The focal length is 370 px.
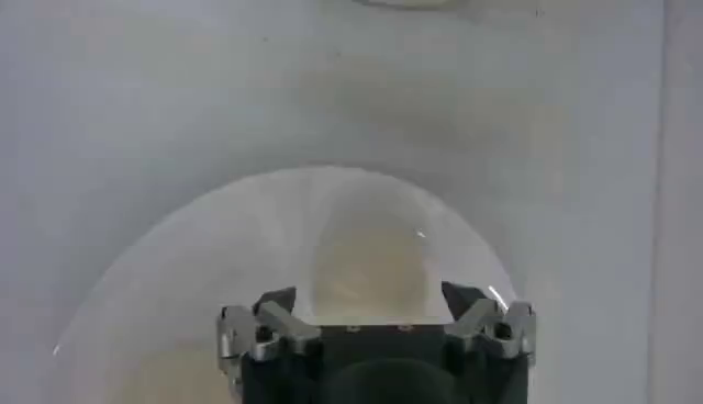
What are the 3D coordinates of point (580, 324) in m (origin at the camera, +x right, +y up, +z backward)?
(0.192, -0.099, -0.309)

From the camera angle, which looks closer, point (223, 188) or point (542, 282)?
point (223, 188)

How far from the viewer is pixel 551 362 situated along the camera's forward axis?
29.8cm

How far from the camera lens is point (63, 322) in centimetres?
20.0

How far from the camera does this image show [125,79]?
215 mm

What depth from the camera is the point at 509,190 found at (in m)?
0.289

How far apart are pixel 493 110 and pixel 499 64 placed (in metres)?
0.038

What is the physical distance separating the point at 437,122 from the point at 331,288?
0.144 meters

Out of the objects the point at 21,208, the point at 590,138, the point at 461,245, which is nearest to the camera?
the point at 21,208

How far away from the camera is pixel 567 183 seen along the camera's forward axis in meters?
0.304

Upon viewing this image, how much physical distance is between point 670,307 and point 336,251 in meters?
0.318

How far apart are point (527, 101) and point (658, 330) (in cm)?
24.6

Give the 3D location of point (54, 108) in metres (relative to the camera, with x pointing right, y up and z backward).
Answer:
(-0.170, 0.057, -0.202)

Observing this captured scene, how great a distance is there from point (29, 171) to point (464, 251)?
0.883 ft

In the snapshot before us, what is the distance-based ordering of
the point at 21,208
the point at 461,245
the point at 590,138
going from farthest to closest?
the point at 590,138, the point at 461,245, the point at 21,208

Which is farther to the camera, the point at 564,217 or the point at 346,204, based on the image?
the point at 564,217

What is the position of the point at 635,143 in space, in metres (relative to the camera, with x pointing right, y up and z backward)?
(0.251, 0.059, -0.323)

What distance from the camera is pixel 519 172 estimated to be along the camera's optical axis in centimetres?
29.1

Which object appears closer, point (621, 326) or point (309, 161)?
point (309, 161)

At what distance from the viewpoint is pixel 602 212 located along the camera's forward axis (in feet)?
1.030

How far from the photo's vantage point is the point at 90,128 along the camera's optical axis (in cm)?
20.7

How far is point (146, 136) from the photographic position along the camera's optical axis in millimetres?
216

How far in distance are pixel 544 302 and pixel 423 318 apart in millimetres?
114
